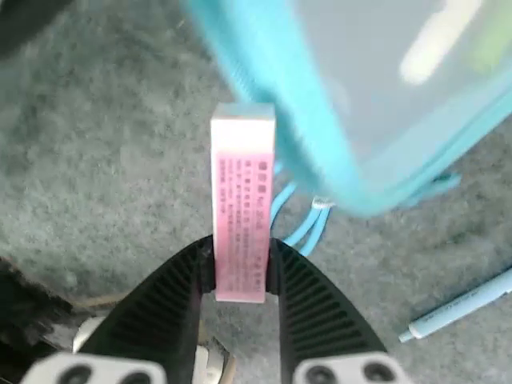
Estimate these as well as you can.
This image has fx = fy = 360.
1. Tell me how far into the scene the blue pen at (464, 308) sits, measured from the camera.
22.7 cm
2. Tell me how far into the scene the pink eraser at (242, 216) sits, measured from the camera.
11.4 cm
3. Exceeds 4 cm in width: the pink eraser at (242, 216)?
no
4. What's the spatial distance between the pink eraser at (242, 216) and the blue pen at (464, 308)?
18.5 cm
